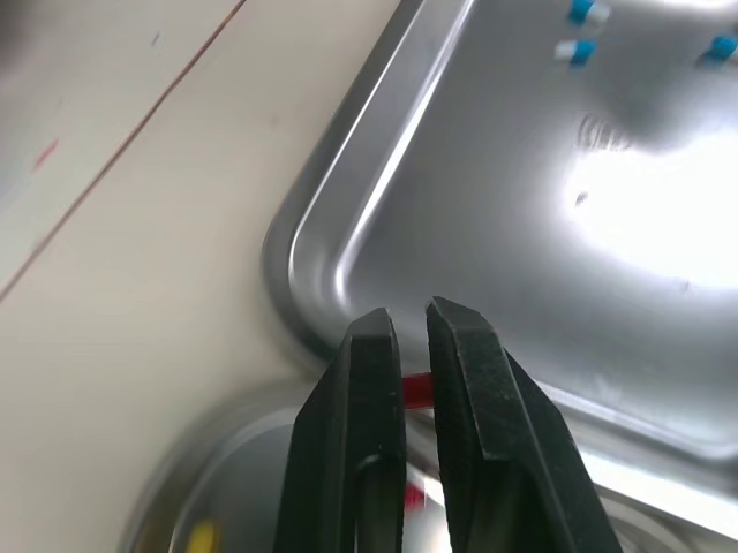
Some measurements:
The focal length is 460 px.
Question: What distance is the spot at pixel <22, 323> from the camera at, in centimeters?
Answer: Approximately 18 cm.

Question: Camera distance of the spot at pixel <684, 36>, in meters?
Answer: Approximately 0.23 m.

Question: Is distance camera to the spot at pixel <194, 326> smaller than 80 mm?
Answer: No.

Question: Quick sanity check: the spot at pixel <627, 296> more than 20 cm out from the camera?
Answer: No.

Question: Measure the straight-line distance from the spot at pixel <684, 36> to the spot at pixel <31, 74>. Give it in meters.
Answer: Approximately 0.35 m.

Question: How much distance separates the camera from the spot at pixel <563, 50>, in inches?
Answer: Approximately 9 in.

